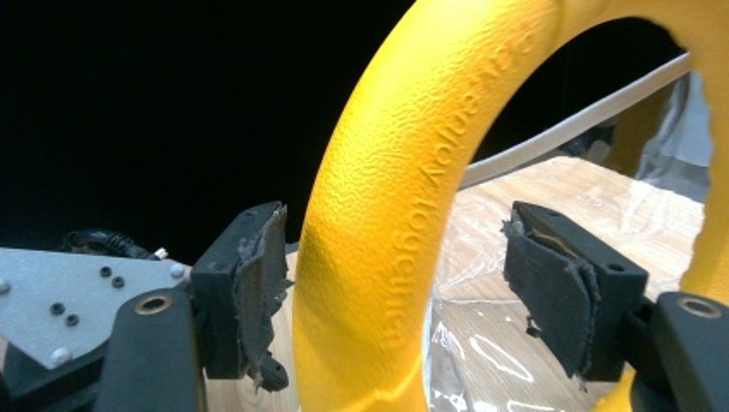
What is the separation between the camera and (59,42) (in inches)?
30.51

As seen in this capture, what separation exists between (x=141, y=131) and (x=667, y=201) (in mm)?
1043

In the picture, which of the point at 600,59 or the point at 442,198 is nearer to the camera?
the point at 442,198

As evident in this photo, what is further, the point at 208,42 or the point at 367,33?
the point at 367,33

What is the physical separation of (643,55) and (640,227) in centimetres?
93.3

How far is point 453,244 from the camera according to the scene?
0.417 m

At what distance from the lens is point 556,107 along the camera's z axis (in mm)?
1274

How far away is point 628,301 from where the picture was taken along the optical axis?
0.069 m

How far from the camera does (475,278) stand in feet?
1.191

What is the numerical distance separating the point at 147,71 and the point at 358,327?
99.7cm

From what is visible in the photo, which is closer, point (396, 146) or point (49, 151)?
point (396, 146)

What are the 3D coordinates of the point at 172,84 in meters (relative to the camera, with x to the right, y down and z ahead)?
(-0.463, -0.298, 0.903)

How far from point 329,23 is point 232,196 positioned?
1.825 feet

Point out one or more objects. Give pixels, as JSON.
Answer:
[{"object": "ring", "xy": [404, 224]}]

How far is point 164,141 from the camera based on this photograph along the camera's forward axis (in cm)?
95.5

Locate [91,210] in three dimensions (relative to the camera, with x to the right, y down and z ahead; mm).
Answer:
(-708, 9, 968)

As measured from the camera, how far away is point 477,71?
0.072 metres

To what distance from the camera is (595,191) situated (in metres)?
0.459
